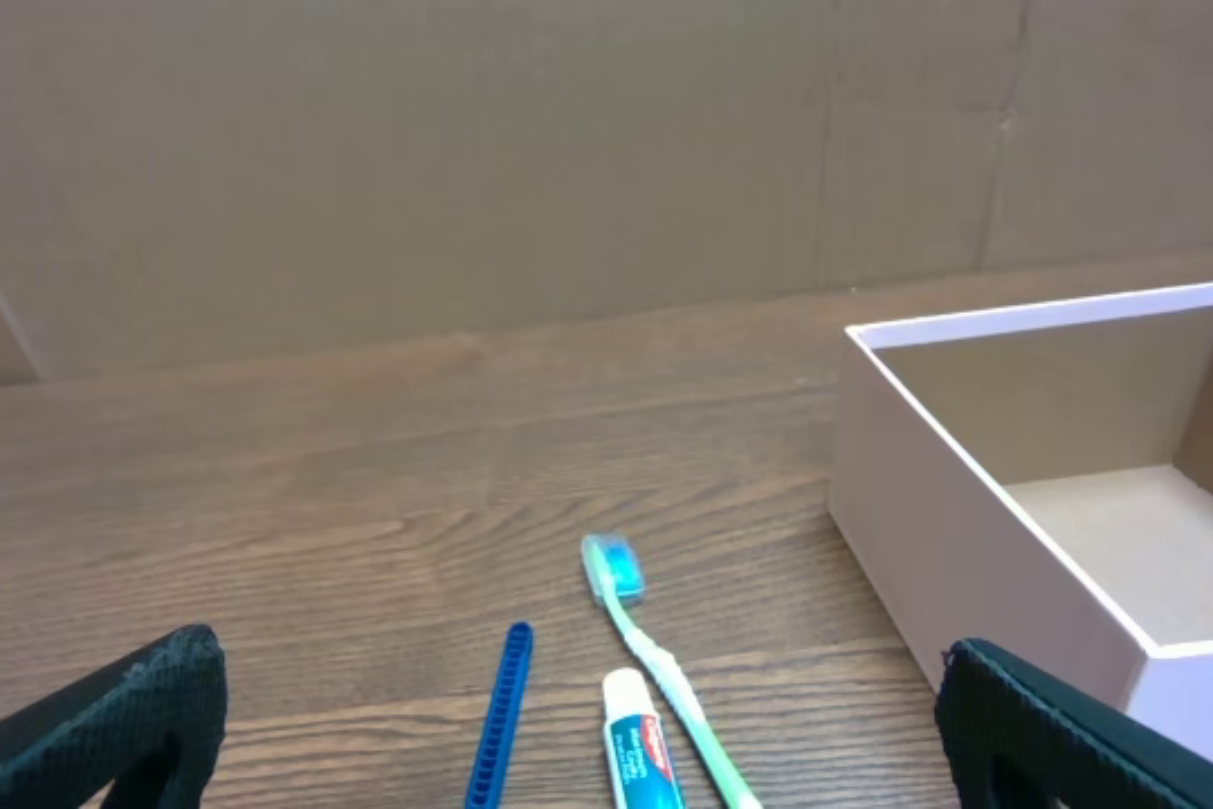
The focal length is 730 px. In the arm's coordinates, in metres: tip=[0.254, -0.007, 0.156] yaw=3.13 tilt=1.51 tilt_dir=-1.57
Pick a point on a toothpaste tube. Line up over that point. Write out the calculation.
Toothpaste tube: pixel (639, 760)
Spot straight below the gripper: below the picture
Gap right in the picture ≈ 0.005 m
Gap up in the picture ≈ 0.085 m
Picture right, in the arm's axes = (cos(yaw), sin(yaw)) = (cos(3.13), sin(3.13)) = (-1.000, 0.012)
Picture up, in the arm's axes = (-sin(yaw), cos(yaw)) = (-0.012, -1.000)
Move = gap right × picture right + gap up × picture up = 0.005 × (-1.000, 0.012) + 0.085 × (-0.012, -1.000) = (-0.006, -0.085) m
New position = tip + move = (0.254, -0.007) + (-0.006, -0.085) = (0.248, -0.092) m
Distance to move = √((-0.006)² + (-0.085)²) = 0.085 m
Lined up before moving (within 0.02 m)? 0.085 ≥ 0.02, so no
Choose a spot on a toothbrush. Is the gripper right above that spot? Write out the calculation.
Toothbrush: pixel (614, 571)
Spot straight below the gripper: below the picture
Gap right in the picture ≈ -0.001 m
Gap up in the picture ≈ 0.184 m
Picture right, in the arm's axes = (cos(yaw), sin(yaw)) = (cos(3.13), sin(3.13)) = (-1.000, 0.012)
Picture up, in the arm's axes = (-sin(yaw), cos(yaw)) = (-0.012, -1.000)
Move = gap right × picture right + gap up × picture up = -0.001 × (-1.000, 0.012) + 0.184 × (-0.012, -1.000) = (-0.001, -0.184) m
New position = tip + move = (0.254, -0.007) + (-0.001, -0.184) = (0.253, -0.191) m
Distance to move = √((-0.001)² + (-0.184)²) = 0.184 m
Lined up (within 0.02 m)? 0.184 ≥ 0.02, so no
